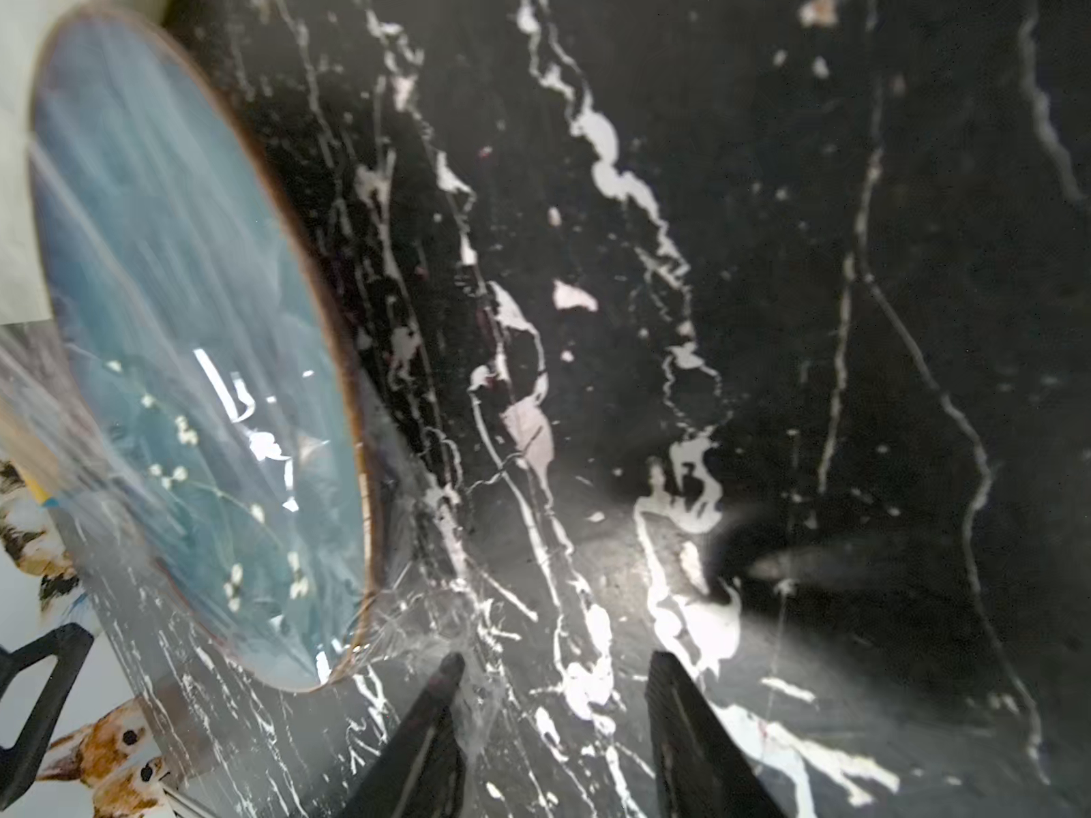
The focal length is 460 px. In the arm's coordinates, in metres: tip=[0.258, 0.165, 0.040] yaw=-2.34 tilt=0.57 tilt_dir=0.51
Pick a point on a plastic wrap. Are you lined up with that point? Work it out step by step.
Plastic wrap: at (423, 623)
Going straight down, the gripper lands at: (621, 597)
Offset right in the image ≈ -0.076 m
Offset up in the image ≈ -0.042 m
Image right, in the arm's axes = (cos(yaw), sin(yaw)) = (cos(-2.34), sin(-2.34)) = (-0.696, -0.718)
Image up, in the arm's axes = (-sin(yaw), cos(yaw)) = (0.718, -0.696)
Move = offset right · image right + offset up · image up = -0.076 · (-0.696, -0.718) + (-0.042) · (0.718, -0.696) = (0.023, 0.084) m
Goal = tip + move = (0.258, 0.165) + (0.023, 0.084) = (0.281, 0.249) m
Distance to move = √(0.023² + 0.084²) = 0.087 m
Lined up (within 0.02 m)? 0.087 ≥ 0.02, so no
